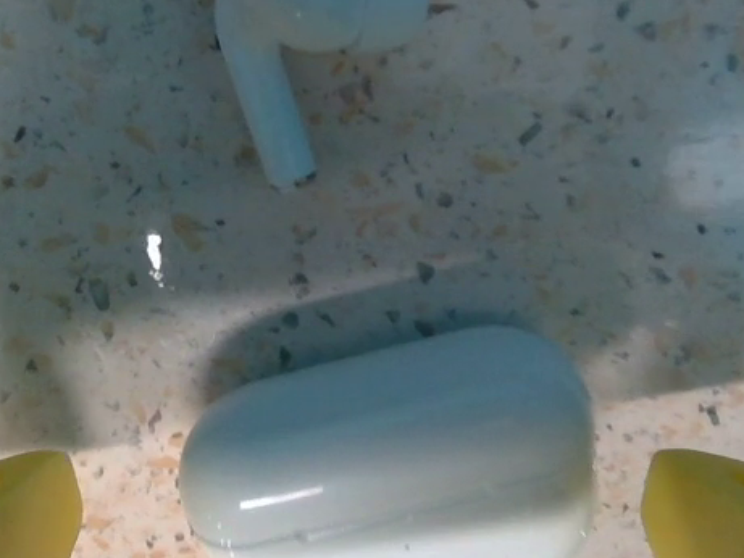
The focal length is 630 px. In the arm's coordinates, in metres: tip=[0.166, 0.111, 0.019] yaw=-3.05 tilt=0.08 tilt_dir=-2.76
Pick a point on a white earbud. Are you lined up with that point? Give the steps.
White earbud: pixel (300, 8)
Spot straight below the gripper: (360, 482)
Gap right in the picture: about -0.006 m
Gap up in the picture: about 0.066 m
Picture right, in the arm's axes = (cos(yaw), sin(yaw)) = (cos(-3.05), sin(-3.05)) = (-0.996, -0.091)
Picture up, in the arm's axes = (-sin(yaw), cos(yaw)) = (0.091, -0.996)
Move = gap right * picture right + gap up * picture up = -0.006 * (-0.996, -0.091) + 0.066 * (0.091, -0.996) = (0.012, -0.065) m
New position = tip + move = (0.166, 0.111) + (0.012, -0.065) = (0.178, 0.046) m
Distance to move = sqrt(0.012^2 + (-0.065)^2) = 0.066 m
Lined up (within 0.02 m)? 0.066 >= 0.02, so no
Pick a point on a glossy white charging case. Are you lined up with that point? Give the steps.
Glossy white charging case: pixel (389, 476)
Spot straight below the gripper: (360, 482)
Gap right in the picture: about 0.004 m
Gap up in the picture: about 0.007 m
Picture right, in the arm's axes = (cos(yaw), sin(yaw)) = (cos(-3.05), sin(-3.05)) = (-0.996, -0.091)
Picture up, in the arm's axes = (-sin(yaw), cos(yaw)) = (0.091, -0.996)
Move = gap right * picture right + gap up * picture up = 0.004 * (-0.996, -0.091) + 0.007 * (0.091, -0.996) = (-0.003, -0.007) m
New position = tip + move = (0.166, 0.111) + (-0.003, -0.007) = (0.163, 0.104) m
Distance to move = sqrt((-0.003)^2 + (-0.007)^2) = 0.008 m
Lined up (within 0.02 m)? 0.008 < 0.02, so yes
